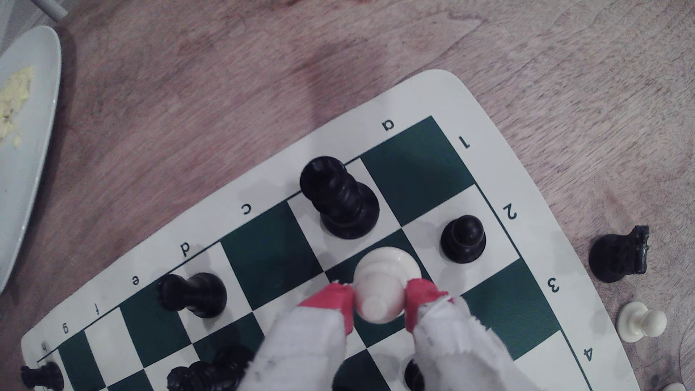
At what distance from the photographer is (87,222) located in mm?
216

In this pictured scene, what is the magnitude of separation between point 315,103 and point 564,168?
12.1 centimetres

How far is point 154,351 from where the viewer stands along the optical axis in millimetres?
191

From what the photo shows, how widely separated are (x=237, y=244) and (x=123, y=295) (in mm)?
77

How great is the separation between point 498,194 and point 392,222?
0.047 meters

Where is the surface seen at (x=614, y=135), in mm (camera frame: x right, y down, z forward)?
(121, -34, 184)

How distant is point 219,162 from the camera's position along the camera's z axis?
0.689ft

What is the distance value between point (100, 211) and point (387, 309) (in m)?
0.188

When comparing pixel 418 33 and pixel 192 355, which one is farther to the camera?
pixel 418 33

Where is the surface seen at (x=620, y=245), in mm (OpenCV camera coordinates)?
(102, 17, 151)

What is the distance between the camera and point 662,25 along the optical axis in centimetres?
19.3

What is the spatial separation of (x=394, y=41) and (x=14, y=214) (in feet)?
0.949

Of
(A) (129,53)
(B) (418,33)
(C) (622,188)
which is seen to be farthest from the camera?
(A) (129,53)

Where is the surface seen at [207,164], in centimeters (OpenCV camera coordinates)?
(-7.9, -2.0, 21.1)

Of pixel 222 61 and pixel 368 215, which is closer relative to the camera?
pixel 368 215

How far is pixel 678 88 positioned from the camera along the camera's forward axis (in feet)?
0.599

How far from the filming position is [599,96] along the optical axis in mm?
189

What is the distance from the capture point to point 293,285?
0.189 m

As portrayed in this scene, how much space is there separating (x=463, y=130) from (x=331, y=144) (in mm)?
60

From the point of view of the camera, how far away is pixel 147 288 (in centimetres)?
19.9

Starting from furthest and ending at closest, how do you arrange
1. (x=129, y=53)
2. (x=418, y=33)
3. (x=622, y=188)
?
(x=129, y=53) > (x=418, y=33) > (x=622, y=188)

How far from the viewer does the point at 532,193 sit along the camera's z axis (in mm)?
182

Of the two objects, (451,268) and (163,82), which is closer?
(451,268)
